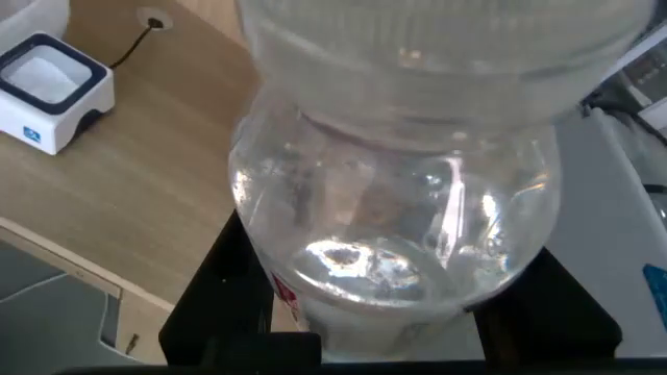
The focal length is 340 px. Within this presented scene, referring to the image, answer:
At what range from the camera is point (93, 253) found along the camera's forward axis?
378 mm

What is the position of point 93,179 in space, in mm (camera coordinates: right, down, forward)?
(-295, -11, 414)

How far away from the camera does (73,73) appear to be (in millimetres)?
398

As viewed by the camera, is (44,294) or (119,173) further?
(44,294)

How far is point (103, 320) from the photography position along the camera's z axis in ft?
2.93

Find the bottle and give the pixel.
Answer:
(391, 198)

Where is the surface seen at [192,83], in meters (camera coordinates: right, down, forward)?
(-0.232, -0.172, 0.557)

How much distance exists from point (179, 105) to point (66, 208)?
0.716ft

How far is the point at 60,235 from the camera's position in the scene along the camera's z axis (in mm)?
370

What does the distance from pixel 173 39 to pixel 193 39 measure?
0.116 ft

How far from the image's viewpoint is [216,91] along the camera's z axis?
576 mm

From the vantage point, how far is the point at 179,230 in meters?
0.44

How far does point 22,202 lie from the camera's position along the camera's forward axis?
1.203 ft

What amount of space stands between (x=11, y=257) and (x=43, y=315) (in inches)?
6.76

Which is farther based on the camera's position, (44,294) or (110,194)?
(44,294)

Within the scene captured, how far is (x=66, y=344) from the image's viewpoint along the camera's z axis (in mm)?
841

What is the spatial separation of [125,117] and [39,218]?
171mm

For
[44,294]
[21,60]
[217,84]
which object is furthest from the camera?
[44,294]
